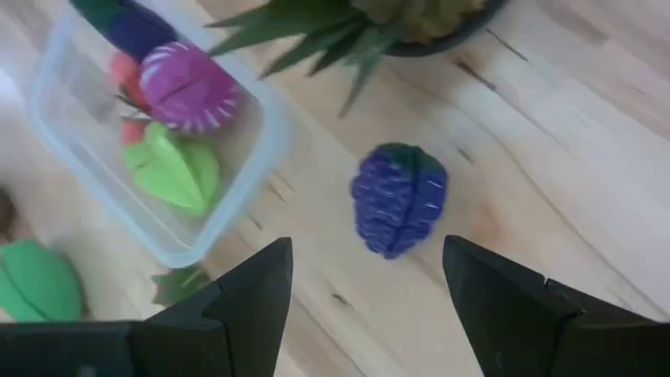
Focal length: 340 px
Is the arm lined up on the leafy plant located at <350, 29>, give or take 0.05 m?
no
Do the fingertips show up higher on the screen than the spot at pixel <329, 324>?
Yes.
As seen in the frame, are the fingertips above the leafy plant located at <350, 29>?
No.
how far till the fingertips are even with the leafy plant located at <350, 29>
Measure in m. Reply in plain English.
Looks like 0.053 m.
